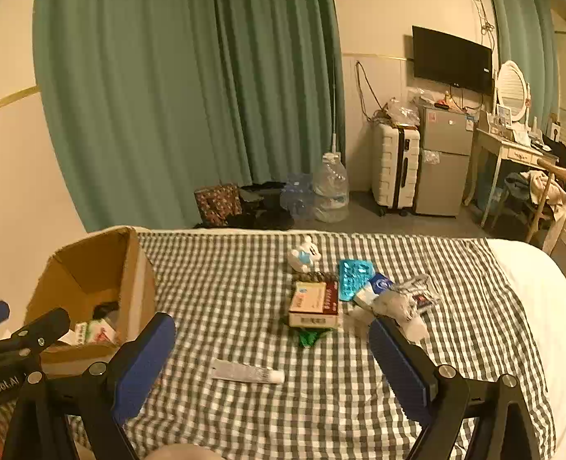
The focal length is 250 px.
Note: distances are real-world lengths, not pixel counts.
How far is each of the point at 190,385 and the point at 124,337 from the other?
131 mm

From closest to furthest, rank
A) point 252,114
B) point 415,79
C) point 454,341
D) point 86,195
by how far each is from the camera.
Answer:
point 454,341 → point 86,195 → point 415,79 → point 252,114

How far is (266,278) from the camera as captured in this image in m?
0.48

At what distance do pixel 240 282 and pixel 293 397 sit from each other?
0.809 feet

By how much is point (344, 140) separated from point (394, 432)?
1911 mm

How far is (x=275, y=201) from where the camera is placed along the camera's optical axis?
74.02 inches

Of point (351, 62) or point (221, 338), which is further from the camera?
point (351, 62)

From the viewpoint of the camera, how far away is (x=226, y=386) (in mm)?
311

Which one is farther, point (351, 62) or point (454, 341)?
point (351, 62)

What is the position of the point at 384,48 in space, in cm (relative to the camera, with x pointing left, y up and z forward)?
(-73.9, 131.8, 139.0)

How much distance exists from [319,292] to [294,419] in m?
0.20

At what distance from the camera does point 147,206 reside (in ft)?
3.43

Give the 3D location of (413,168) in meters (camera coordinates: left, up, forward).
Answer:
(-0.853, 0.409, 1.477)

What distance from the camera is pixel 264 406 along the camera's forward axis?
0.916 ft

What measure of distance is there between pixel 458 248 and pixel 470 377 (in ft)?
0.99

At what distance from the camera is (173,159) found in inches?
49.07

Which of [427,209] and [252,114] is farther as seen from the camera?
[252,114]

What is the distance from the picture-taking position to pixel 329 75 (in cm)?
163.9

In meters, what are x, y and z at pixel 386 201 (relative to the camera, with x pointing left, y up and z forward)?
(-0.714, 0.201, 1.655)

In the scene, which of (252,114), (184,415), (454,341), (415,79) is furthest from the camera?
(252,114)

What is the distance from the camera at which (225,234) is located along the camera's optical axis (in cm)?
59.1

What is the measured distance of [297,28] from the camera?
4.742ft

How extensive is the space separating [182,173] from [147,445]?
1345mm
